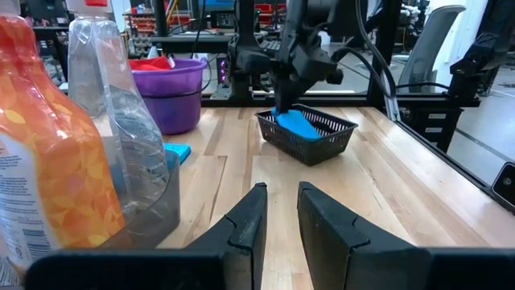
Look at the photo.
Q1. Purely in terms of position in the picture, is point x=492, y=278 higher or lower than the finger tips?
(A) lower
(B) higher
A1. A

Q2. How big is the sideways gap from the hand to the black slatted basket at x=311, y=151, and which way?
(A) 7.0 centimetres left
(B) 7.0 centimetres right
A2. B

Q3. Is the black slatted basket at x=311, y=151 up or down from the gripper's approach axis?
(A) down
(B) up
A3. A

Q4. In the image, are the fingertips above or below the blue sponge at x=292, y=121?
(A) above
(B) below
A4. B

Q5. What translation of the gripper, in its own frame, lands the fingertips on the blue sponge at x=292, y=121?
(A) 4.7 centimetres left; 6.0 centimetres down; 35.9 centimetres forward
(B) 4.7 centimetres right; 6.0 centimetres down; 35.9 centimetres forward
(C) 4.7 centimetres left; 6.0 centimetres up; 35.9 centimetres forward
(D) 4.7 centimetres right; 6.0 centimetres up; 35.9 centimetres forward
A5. B

